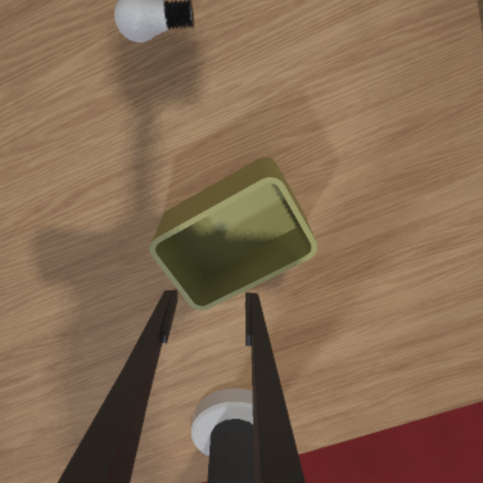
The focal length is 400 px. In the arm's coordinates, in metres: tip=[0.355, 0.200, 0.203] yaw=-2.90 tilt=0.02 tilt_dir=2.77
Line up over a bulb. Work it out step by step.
Bulb: pixel (150, 16)
Spot straight below the gripper: (221, 194)
Offset right in the image ~ -0.045 m
Offset up in the image ~ 0.123 m
Image right, in the arm's axes = (cos(yaw), sin(yaw)) = (cos(-2.90), sin(-2.90)) = (-0.971, -0.239)
Image up, in the arm's axes = (-sin(yaw), cos(yaw)) = (0.239, -0.971)
Move = offset right * image right + offset up * image up = -0.045 * (-0.971, -0.239) + 0.123 * (0.239, -0.971) = (0.073, -0.109) m
Goal = tip + move = (0.355, 0.200) + (0.073, -0.109) = (0.428, 0.091) m
Distance to move = sqrt(0.073**2 + (-0.109)**2) = 0.131 m
Lined up to begin with (within 0.02 m)? 0.131 >= 0.02, so no
